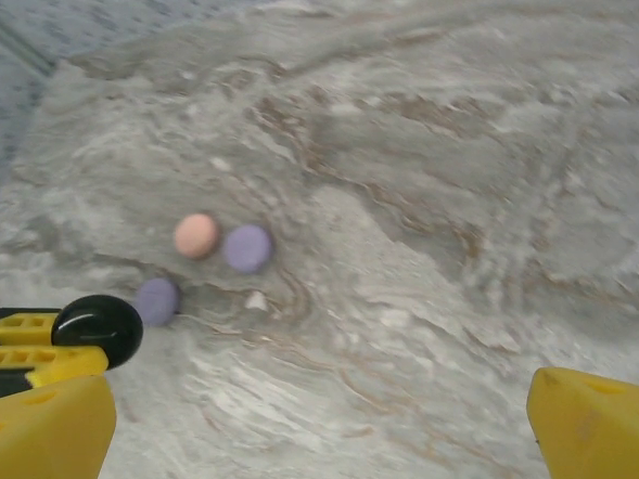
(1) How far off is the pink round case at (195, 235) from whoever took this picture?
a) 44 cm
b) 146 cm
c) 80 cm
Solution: a)
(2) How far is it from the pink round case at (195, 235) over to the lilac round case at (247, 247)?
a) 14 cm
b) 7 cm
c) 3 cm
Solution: b)
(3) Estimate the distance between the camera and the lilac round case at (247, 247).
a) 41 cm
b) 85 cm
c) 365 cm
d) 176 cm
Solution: a)
